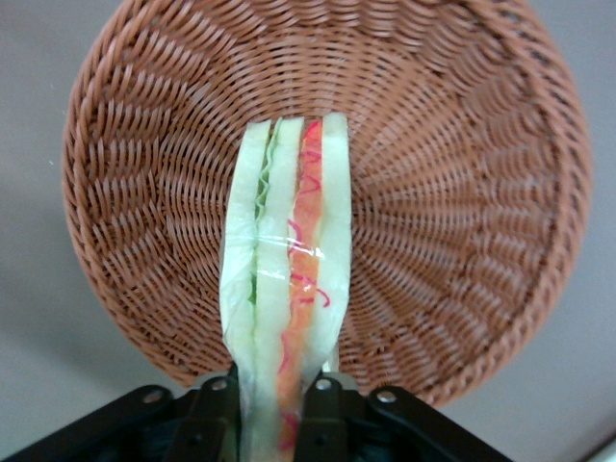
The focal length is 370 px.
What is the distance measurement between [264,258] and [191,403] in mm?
51

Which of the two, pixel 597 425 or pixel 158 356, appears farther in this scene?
pixel 597 425

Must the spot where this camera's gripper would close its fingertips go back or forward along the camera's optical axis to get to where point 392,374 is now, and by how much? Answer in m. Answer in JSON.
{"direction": "forward", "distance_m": 0.093}

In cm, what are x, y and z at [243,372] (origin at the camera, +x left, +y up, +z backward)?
(2.3, -4.6, -12.6)

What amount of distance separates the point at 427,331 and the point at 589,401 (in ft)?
0.525

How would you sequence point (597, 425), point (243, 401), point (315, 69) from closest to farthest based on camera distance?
point (243, 401)
point (315, 69)
point (597, 425)

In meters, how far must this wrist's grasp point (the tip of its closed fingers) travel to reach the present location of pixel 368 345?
0.129

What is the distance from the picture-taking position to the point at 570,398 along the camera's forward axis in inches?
11.75

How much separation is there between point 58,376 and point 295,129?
334 mm

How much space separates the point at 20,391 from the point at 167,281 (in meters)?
0.216

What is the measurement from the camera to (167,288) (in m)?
0.264

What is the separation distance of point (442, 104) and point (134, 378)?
0.329 m

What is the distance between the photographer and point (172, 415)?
11.0 centimetres

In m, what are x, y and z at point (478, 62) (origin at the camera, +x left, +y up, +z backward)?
(-0.086, 0.089, -0.190)

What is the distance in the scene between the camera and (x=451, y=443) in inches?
3.54

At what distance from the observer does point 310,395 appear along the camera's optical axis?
4.41 inches

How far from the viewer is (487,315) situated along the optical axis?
0.761 ft

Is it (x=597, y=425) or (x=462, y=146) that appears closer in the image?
(x=462, y=146)

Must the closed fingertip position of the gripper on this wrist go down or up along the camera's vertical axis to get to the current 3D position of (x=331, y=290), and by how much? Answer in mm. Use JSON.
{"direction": "up", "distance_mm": 34}

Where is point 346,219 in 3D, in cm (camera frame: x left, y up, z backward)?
(-1.3, 0.6, -13.7)

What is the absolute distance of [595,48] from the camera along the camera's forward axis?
0.715 feet

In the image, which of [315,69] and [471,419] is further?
[471,419]

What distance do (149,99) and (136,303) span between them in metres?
0.130

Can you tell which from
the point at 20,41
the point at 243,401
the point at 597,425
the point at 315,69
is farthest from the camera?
the point at 597,425

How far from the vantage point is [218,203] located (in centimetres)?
25.3

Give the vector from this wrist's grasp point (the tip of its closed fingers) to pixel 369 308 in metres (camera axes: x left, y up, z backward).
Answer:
(-0.054, 0.000, -0.105)

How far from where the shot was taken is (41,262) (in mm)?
296
